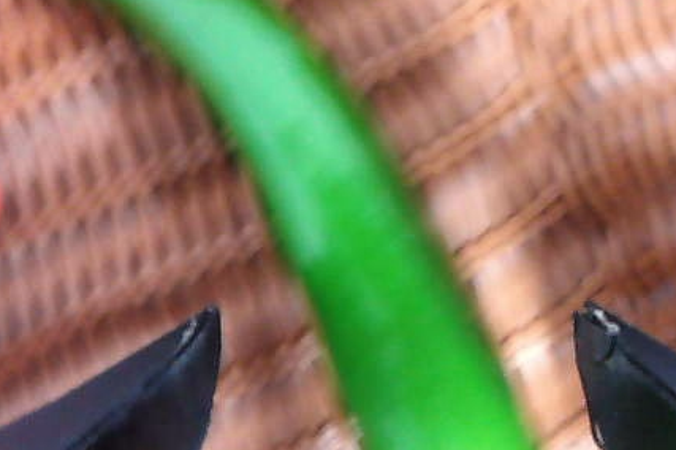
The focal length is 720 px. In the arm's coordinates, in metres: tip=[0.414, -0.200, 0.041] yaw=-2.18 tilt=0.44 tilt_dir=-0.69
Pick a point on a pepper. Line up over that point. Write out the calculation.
Pepper: pixel (342, 230)
Going straight down, the gripper lands at: (400, 330)
Offset right in the picture ≈ -0.010 m
Offset up in the picture ≈ 0.018 m
Picture right, in the arm's axes = (cos(yaw), sin(yaw)) = (cos(-2.18), sin(-2.18)) = (-0.572, -0.820)
Picture up, in the arm's axes = (-sin(yaw), cos(yaw)) = (0.820, -0.572)
Move = offset right × picture right + offset up × picture up = -0.010 × (-0.572, -0.820) + 0.018 × (0.820, -0.572) = (0.020, -0.002) m
Target = tip + move = (0.414, -0.200) + (0.020, -0.002) = (0.434, -0.202) m
Distance to move = √(0.020² + (-0.002)²) = 0.02010 m
Lined up to begin with (within 0.02 m)? 0.02010 ≥ 0.02, so no
